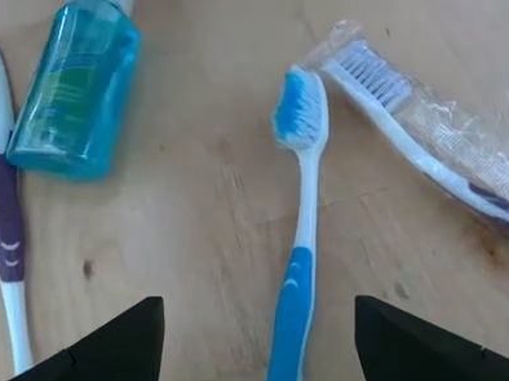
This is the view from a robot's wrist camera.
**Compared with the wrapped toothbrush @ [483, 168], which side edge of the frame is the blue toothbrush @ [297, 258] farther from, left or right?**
right

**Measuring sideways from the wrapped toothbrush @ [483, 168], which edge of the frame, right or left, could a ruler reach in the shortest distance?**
right

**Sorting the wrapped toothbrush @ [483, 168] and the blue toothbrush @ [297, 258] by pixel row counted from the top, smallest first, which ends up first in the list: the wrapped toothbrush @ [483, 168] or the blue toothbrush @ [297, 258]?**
the wrapped toothbrush

